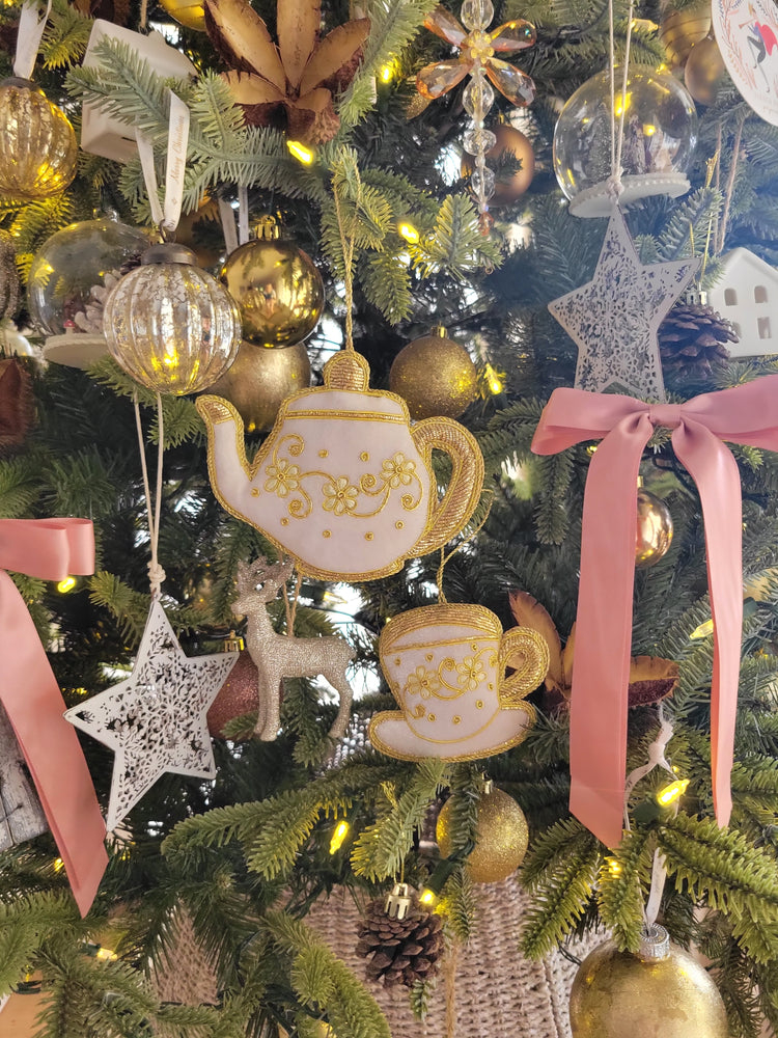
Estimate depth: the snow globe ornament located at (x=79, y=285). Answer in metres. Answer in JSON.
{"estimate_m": 0.627}

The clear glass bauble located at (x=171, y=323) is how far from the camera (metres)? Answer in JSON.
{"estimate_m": 0.561}

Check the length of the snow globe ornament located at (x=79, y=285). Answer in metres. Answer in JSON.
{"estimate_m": 0.080}

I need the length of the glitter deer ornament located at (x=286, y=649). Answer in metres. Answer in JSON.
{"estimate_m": 0.104}

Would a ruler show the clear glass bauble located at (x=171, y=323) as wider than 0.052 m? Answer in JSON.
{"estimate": true}

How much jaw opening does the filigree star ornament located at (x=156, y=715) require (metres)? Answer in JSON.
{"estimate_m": 0.062}

